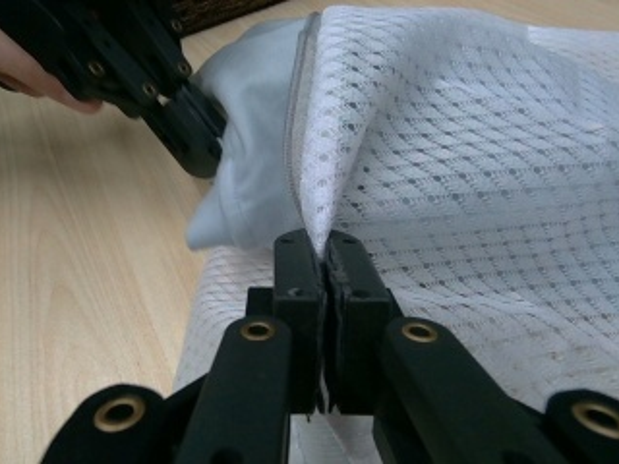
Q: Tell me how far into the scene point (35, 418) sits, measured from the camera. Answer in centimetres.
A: ~16.0 centimetres
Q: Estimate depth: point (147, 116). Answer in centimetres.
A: ~18.5 centimetres
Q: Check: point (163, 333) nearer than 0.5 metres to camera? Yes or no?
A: Yes
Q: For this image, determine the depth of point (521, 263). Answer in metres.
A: ~0.170 metres
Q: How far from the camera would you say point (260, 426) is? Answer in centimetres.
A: ~5.0 centimetres
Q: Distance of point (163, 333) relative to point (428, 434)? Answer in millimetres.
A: ~151 millimetres
